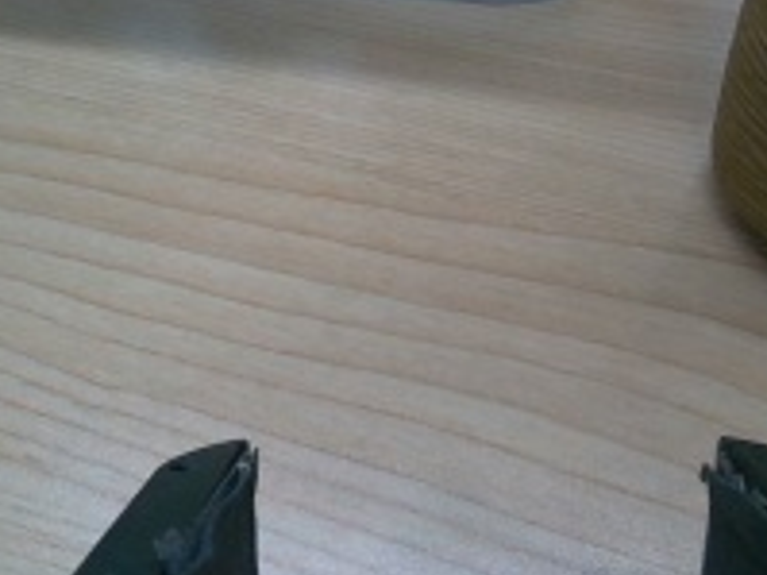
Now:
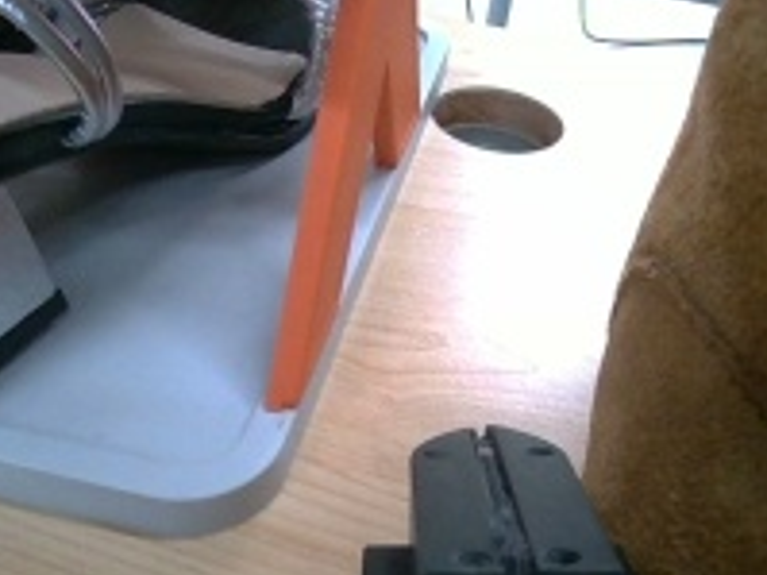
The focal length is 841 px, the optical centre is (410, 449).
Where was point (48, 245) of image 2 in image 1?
out of view
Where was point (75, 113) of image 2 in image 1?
out of view
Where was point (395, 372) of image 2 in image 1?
out of view
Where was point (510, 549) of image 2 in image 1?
on the gripper
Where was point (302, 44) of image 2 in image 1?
out of view
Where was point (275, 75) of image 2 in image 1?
out of view
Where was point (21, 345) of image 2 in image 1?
out of view
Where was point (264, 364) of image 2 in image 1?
out of view
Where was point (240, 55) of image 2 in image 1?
out of view
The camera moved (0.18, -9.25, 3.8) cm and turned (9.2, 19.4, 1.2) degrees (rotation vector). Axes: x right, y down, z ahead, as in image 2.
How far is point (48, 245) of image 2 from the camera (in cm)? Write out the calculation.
Match in image 1: out of view, so can't triangulate
Depth ~ 21.9 cm
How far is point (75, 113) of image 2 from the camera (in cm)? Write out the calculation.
Match in image 1: out of view, so can't triangulate
Depth ~ 17.5 cm
